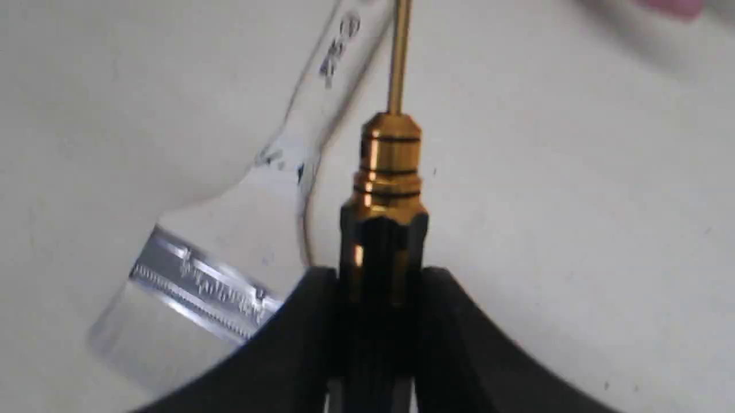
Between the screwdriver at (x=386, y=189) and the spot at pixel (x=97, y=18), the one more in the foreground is the screwdriver at (x=386, y=189).
